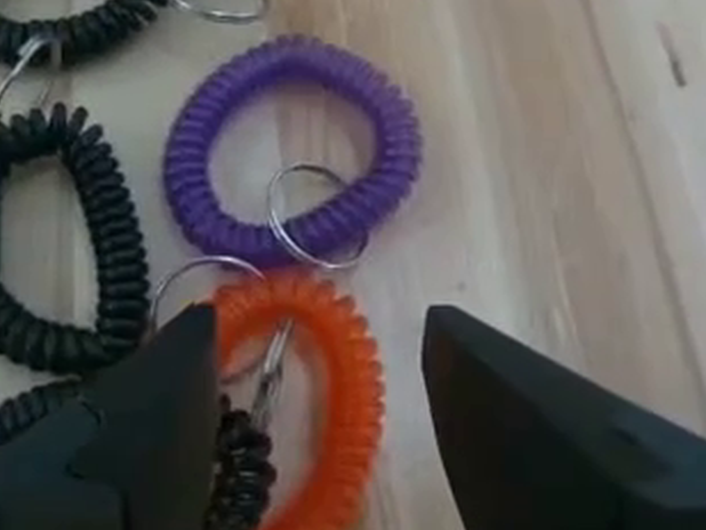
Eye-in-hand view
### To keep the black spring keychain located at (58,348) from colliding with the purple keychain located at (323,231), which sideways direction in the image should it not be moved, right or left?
Right.

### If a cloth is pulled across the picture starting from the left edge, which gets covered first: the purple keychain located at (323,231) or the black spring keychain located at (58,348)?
The black spring keychain.

